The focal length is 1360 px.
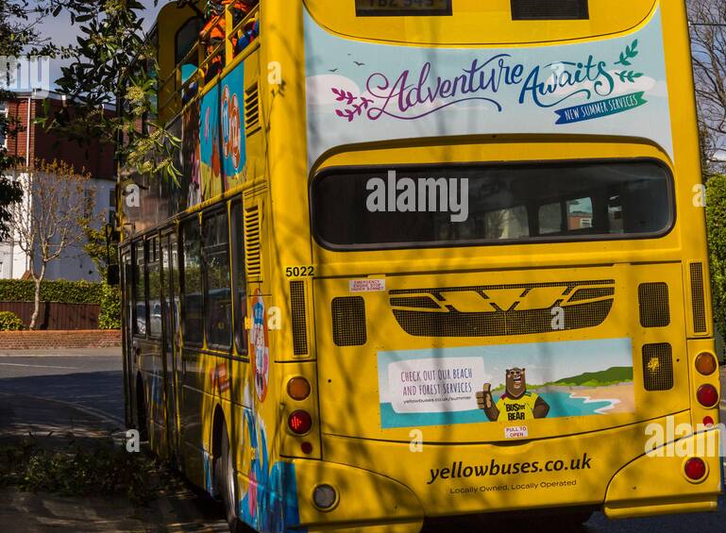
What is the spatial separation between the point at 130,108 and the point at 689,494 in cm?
498

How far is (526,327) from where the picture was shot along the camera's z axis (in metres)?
8.69

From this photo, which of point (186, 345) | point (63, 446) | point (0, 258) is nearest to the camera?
point (186, 345)

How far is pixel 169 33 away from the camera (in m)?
13.6

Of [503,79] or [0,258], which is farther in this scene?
[0,258]

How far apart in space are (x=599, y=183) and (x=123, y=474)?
21.9 ft

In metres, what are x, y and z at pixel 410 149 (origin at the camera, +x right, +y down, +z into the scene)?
(0.30, -0.75, 8.68)

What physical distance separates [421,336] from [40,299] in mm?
49402

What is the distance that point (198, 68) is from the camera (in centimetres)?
1111

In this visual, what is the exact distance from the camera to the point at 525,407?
28.2 ft

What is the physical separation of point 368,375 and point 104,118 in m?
3.52

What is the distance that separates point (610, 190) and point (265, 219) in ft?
7.46

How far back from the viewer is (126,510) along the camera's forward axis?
505 inches

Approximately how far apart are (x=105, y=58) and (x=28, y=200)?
50.8 m

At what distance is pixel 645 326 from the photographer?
882 centimetres

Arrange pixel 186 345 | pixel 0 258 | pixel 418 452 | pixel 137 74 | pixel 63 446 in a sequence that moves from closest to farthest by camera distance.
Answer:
pixel 418 452 → pixel 137 74 → pixel 186 345 → pixel 63 446 → pixel 0 258

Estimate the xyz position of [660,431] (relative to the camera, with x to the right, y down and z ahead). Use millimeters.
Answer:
(1929, 1072, 8780)

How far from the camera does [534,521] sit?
11151mm

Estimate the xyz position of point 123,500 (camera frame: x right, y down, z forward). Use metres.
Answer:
(-2.32, 2.27, 13.36)

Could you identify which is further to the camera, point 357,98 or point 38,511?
point 38,511

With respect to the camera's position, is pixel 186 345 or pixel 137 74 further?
pixel 186 345

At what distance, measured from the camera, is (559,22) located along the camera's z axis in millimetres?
8887

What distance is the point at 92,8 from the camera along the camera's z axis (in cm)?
1102
